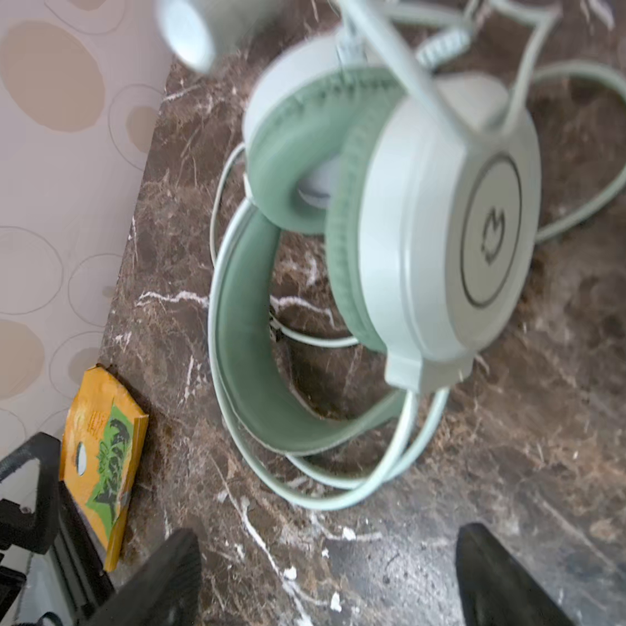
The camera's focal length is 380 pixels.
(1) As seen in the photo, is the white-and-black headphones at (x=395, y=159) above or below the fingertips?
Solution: Above.
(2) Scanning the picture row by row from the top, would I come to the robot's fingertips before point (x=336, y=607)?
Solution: Yes.
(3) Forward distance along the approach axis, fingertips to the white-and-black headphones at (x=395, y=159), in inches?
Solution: 2.6 inches.
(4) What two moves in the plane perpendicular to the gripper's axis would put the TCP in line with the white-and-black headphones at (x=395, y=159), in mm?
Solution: 23 millimetres right, then 79 millimetres up.
